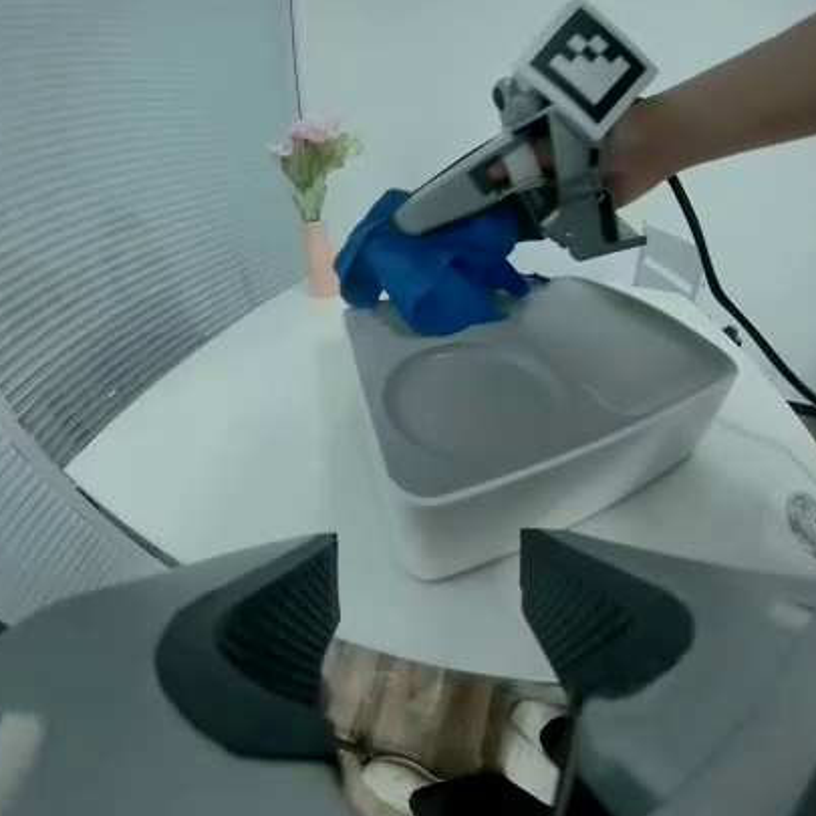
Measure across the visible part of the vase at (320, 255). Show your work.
Real span ≈ 12.5 cm
Opposite edges: (317, 222), (324, 297)
Span in the image = sqrt((324 - 317)^2 + (297 - 222)^2) = 75 px
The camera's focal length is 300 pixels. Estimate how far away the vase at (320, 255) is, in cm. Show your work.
Distance = focal length * real span / span in the image = 300 * 12.5 / 75 = 50.0 cm
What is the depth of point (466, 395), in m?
0.157
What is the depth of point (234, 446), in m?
0.250
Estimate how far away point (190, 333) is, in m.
0.646
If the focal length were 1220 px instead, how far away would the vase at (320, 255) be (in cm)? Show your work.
Distance = focal length * real span / span in the image = 1220 * 12.5 / 75 = 203.3 cm
